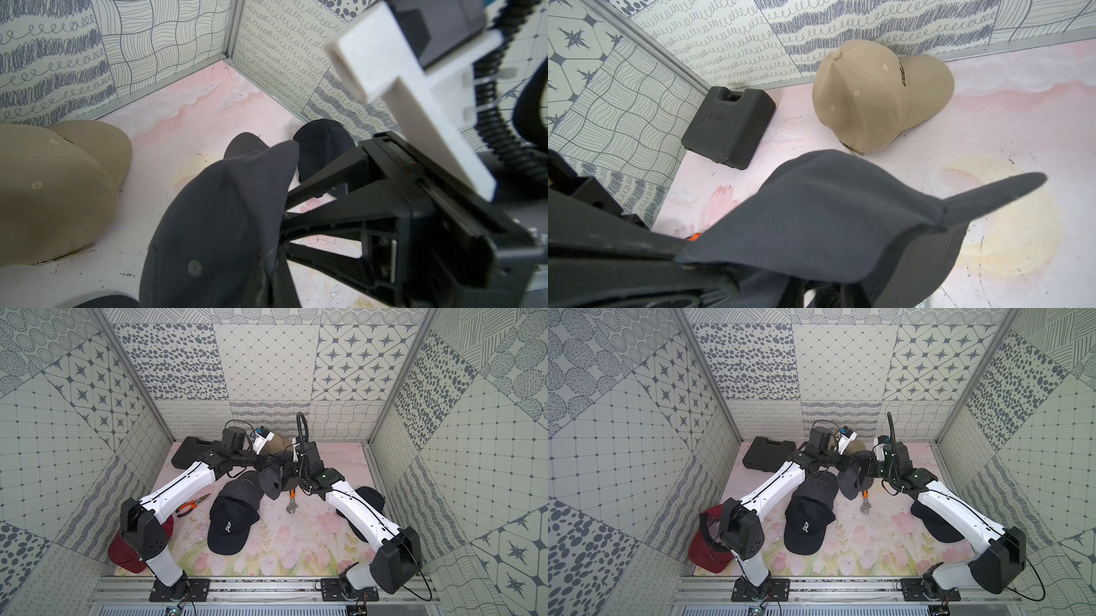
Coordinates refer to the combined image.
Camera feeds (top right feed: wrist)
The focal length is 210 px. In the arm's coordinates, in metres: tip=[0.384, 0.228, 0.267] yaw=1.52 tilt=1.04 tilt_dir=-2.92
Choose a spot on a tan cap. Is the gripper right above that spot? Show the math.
Tan cap: pixel (875, 97)
Where the gripper would land: (891, 282)
Offset right in the picture ≈ 0.025 m (as if seen from straight overhead; perspective puts the point's pixel left of the landing spot)
Offset up in the picture ≈ 0.233 m
Picture right, in the arm's axes = (cos(yaw), sin(yaw)) = (cos(1.52), sin(1.52)) = (0.051, 0.999)
Picture up, in the arm's axes = (-sin(yaw), cos(yaw)) = (-0.999, 0.051)
Move = offset right · picture right + offset up · picture up = 0.025 · (0.051, 0.999) + 0.233 · (-0.999, 0.051) = (-0.231, 0.037) m
Goal = tip + move = (0.384, 0.228) + (-0.231, 0.037) = (0.153, 0.265) m
Length of the move = √((-0.231)² + 0.037²) = 0.234 m
Lined up (within 0.02 m)? 0.234 ≥ 0.02, so no
